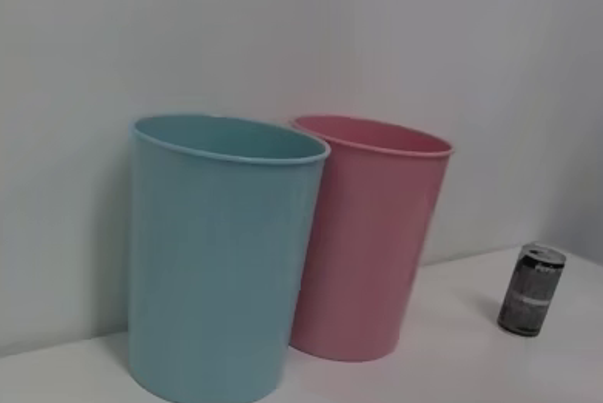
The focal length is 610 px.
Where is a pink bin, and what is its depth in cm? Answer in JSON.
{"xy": [377, 199], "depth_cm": 54.1}
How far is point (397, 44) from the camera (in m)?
0.683
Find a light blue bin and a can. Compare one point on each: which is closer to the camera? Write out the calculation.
Light blue bin: pixel (221, 237), depth ~ 44.7 cm
Can: pixel (529, 295), depth ~ 69.9 cm
Depths: 44.7 < 69.9
Answer: light blue bin
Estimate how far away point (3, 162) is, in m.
0.484
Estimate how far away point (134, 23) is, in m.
0.503
